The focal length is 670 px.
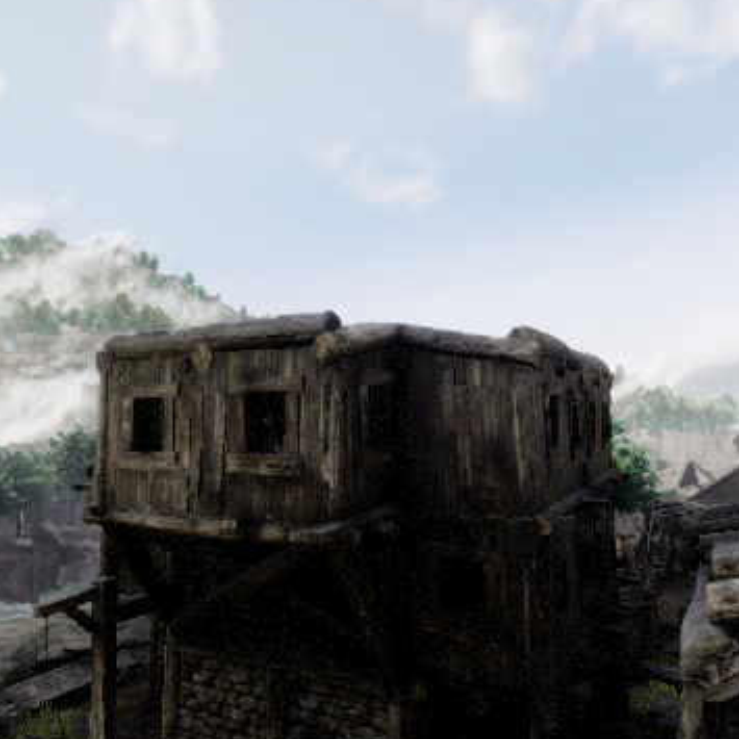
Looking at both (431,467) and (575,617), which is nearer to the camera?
(431,467)

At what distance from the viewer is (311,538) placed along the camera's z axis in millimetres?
8449

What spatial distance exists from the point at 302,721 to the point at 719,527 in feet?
27.0

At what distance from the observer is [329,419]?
30.6 ft

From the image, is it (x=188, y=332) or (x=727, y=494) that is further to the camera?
(x=727, y=494)

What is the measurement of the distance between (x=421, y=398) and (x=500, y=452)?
161 cm

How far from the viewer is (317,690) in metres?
11.3

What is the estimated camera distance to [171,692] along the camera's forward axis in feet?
41.2

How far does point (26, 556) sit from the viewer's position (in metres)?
57.1

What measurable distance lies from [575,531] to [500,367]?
4196 millimetres

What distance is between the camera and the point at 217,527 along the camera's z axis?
9.43 metres

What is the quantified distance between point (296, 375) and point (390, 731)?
615cm

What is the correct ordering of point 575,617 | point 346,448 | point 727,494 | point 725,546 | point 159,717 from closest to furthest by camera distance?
point 346,448 < point 725,546 < point 575,617 < point 159,717 < point 727,494

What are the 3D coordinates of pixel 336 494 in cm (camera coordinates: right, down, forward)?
(-49, 178, 916)

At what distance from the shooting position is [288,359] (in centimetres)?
981

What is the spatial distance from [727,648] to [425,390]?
604 cm

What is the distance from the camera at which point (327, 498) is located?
9139 millimetres

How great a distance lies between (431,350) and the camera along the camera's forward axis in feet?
37.3

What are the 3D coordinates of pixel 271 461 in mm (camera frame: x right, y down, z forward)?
(-1458, 1383, 9575)

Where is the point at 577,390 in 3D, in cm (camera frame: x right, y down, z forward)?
(411, 50, 1375)

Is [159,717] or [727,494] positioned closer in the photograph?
[159,717]

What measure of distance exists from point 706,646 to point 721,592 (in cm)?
62

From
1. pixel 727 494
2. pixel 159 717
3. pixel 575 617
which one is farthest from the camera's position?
pixel 727 494
